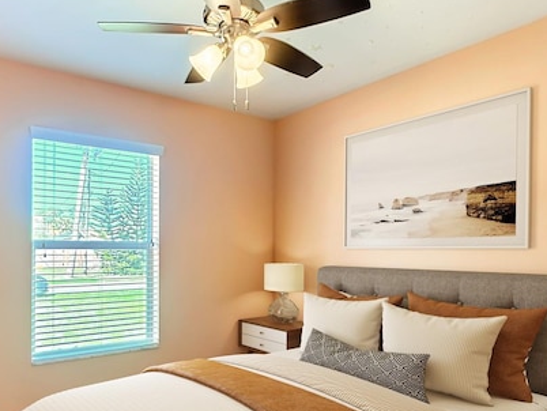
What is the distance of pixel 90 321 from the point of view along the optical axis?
10.1 ft

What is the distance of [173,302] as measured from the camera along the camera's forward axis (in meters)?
3.50

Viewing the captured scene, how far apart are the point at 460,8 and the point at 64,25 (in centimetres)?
212

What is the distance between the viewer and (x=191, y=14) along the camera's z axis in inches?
96.2

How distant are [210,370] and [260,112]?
8.39 ft

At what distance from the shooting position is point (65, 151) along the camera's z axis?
10.1 ft

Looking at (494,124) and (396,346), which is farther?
(494,124)

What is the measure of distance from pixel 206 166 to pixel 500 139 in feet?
7.15

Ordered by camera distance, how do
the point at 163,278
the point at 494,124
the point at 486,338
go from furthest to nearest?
the point at 163,278 > the point at 494,124 > the point at 486,338

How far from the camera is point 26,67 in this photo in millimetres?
2970

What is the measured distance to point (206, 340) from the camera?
3665 millimetres

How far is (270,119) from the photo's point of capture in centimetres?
428

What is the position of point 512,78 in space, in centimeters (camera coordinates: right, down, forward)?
(135, -71, 272)

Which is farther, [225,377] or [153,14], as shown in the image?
[153,14]

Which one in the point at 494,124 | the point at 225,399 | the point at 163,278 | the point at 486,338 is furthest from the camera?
the point at 163,278

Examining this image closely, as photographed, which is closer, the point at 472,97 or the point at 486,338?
the point at 486,338

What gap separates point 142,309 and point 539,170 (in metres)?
2.79

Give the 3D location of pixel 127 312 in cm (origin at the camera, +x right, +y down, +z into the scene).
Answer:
(-113, 82, 327)

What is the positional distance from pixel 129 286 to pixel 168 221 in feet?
1.97

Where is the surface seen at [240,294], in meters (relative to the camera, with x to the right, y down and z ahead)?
(-0.31, 0.81, 3.94)

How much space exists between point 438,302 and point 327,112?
1.85 metres

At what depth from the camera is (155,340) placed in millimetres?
3381

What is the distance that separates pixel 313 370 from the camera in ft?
7.19
